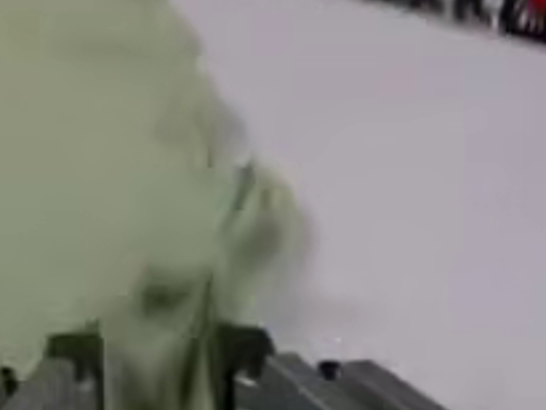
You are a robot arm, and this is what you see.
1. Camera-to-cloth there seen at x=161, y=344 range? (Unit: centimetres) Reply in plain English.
Relative to the camera, the cloth there seen at x=161, y=344 sits at a depth of 31.7 centimeters.
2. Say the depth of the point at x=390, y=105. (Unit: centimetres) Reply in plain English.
The z-distance from the camera to the point at x=390, y=105 is 54.4 centimeters.
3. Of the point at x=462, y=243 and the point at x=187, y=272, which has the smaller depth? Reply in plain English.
Of the two, the point at x=462, y=243 and the point at x=187, y=272, the one nearest the camera is the point at x=187, y=272.
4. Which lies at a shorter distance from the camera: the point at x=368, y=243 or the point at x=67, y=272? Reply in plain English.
In this photo, of the point at x=368, y=243 and the point at x=67, y=272, the one closer to the camera is the point at x=67, y=272.
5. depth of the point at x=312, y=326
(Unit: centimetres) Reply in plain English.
The distance from the camera to the point at x=312, y=326 is 37.4 centimeters.
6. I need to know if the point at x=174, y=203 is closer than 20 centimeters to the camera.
No.
